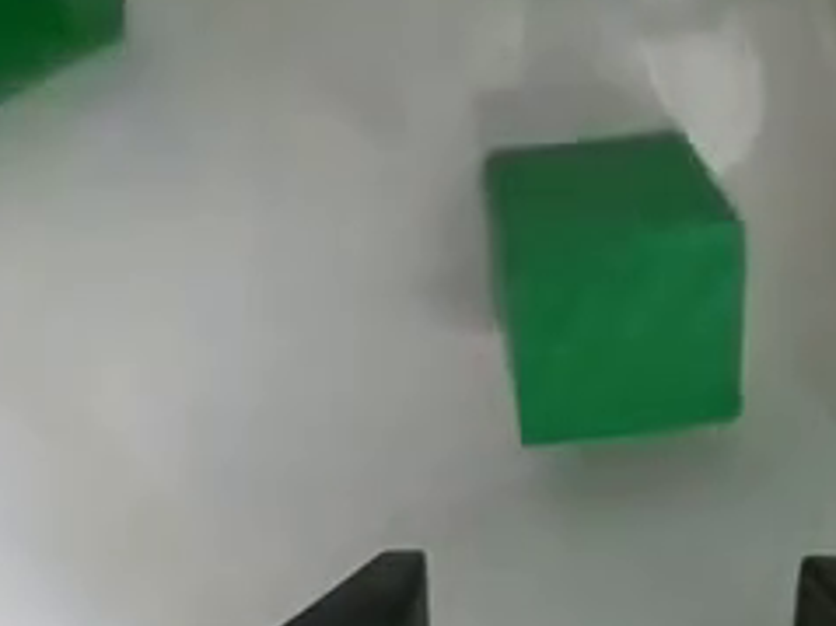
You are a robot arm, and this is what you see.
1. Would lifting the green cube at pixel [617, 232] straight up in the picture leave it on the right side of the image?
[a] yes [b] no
[a] yes
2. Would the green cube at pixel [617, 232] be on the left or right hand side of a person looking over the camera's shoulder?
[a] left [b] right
[b] right
